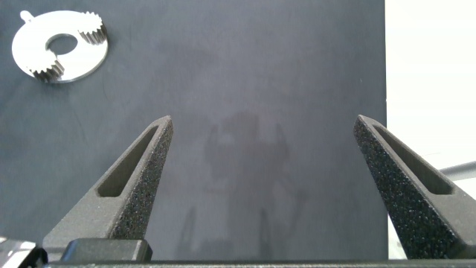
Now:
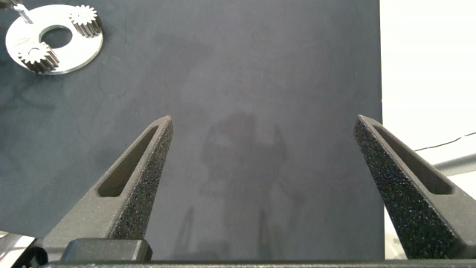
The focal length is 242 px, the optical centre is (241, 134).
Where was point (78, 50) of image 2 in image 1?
[83, 58]
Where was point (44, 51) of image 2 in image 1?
[51, 61]
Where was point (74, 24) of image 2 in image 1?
[80, 32]
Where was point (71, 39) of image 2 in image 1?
[75, 46]
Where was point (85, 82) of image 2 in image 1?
[90, 90]
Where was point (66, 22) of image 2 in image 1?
[72, 31]
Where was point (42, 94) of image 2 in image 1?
[48, 102]
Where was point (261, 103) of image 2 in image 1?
[265, 110]
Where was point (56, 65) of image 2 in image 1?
[62, 73]
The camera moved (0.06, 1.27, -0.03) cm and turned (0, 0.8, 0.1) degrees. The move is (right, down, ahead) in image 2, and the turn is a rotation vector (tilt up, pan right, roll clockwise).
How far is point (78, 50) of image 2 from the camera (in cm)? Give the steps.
Same point in image 1: (83, 58)
Lens distortion: small
Without the rotation = (83, 58) rotated by (0, -0.8, -0.1) degrees = (78, 58)
Shift in y = 58 - 50 = 8 px, too small to triangulate
Estimated depth ≈ 39.3 cm
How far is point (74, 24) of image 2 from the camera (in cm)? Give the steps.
Same point in image 1: (80, 32)
Lens distortion: small
Without the rotation = (80, 32) rotated by (0, -0.8, -0.1) degrees = (75, 31)
Shift in y = 31 - 24 = 7 px, too small to triangulate
Estimated depth ≈ 38.5 cm
